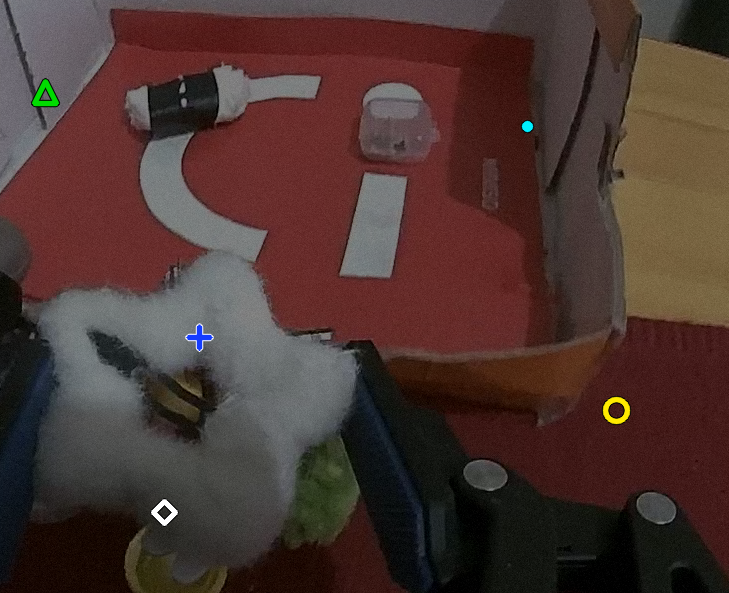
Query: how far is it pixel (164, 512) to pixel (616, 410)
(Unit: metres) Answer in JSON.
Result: {"answer_m": 0.181}
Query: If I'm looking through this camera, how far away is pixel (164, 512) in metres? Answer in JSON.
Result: {"answer_m": 0.092}
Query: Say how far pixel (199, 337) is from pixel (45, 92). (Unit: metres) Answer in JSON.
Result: {"answer_m": 0.254}
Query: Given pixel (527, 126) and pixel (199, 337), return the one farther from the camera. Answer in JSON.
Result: {"answer": "pixel (527, 126)"}
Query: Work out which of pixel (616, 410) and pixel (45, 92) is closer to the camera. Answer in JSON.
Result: {"answer": "pixel (616, 410)"}
